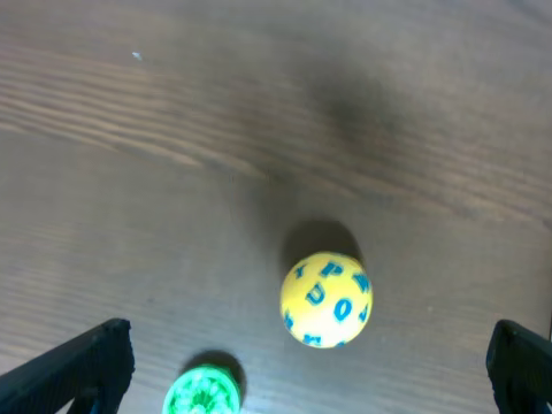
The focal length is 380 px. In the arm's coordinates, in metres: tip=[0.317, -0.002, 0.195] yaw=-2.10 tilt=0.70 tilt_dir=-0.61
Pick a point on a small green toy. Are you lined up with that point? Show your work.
Small green toy: at (204, 392)
Going straight down, the gripper lands at: (285, 316)
Offset right in the picture ≈ -0.055 m
Offset up in the picture ≈ -0.053 m
Picture right, in the arm's axes = (cos(yaw), sin(yaw)) = (cos(-2.10), sin(-2.10)) = (-0.505, -0.863)
Picture up, in the arm's axes = (-sin(yaw), cos(yaw)) = (0.863, -0.505)
Move = offset right × picture right + offset up × picture up = -0.055 × (-0.505, -0.863) + (-0.053) × (0.863, -0.505) = (-0.018, 0.074) m
New position = tip + move = (0.317, -0.002) + (-0.018, 0.074) = (0.299, 0.072) m
Length of the move = √((-0.018)² + 0.074²) = 0.076 m
Lined up (within 0.02 m)? 0.076 ≥ 0.02, so no
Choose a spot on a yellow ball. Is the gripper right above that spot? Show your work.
Yellow ball: at (327, 286)
Going straight down, the gripper lands at: (285, 316)
Offset right in the picture ≈ 0.026 m
Offset up in the picture ≈ 0.019 m
Picture right, in the arm's axes = (cos(yaw), sin(yaw)) = (cos(-2.10), sin(-2.10)) = (-0.505, -0.863)
Picture up, in the arm's axes = (-sin(yaw), cos(yaw)) = (0.863, -0.505)
Move = offset right × picture right + offset up × picture up = 0.026 × (-0.505, -0.863) + 0.019 × (0.863, -0.505) = (0.003, -0.032) m
New position = tip + move = (0.317, -0.002) + (0.003, -0.032) = (0.320, -0.034) m
Length of the move = √(0.003² + (-0.032)²) = 0.032 m
Lined up (within 0.02 m)? 0.032 ≥ 0.02, so no
